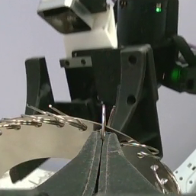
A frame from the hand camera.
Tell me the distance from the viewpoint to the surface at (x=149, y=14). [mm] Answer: Roughly 319 millimetres.
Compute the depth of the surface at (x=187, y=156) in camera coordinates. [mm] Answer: 817 millimetres.
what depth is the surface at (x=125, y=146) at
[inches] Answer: It's 5.8 inches away.
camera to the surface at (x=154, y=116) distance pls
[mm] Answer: The depth is 254 millimetres.
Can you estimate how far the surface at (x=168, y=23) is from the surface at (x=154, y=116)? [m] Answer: That's roughly 0.139 metres.
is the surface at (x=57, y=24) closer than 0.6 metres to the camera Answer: yep
